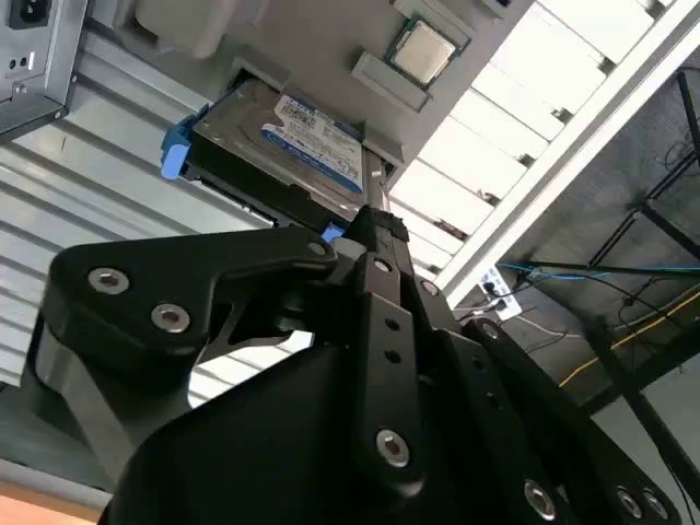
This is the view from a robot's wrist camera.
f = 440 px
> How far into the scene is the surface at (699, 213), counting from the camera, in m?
1.264 m
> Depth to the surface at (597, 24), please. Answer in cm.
28.5 cm
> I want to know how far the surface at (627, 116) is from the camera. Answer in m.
0.316 m
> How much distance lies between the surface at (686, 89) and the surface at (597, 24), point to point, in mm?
1062 mm
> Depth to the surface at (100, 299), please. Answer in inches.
2.7 in
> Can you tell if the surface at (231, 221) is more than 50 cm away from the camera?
No
